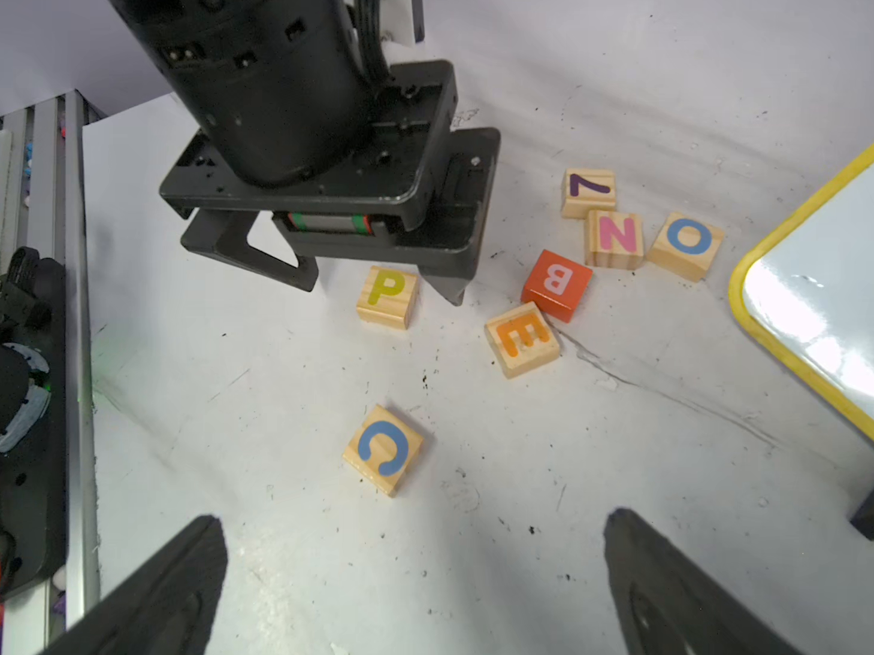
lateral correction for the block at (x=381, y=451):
left
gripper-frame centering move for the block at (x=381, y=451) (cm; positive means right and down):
(-1.4, 5.9)
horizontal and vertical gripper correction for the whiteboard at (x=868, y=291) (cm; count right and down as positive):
(19.8, -1.5)
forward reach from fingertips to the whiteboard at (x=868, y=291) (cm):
9.7
